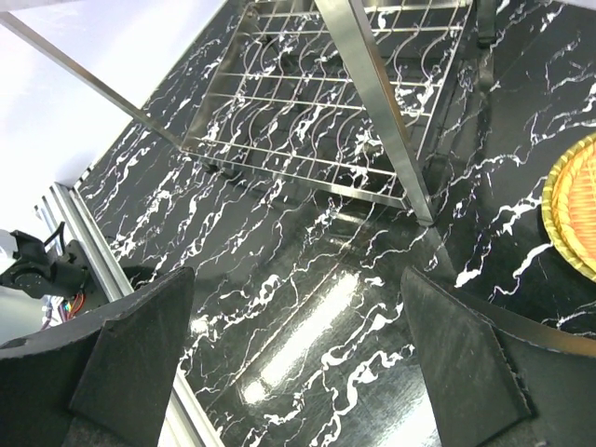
How far is the round woven plate seen at x=565, y=209 laterally from where the fingertips are, in cm? Digits only. Count right as positive. -> 26
The round woven plate seen at x=565, y=209: how far in front of the fingers, along the direction the hand points, in cm? Digits only. -> 16
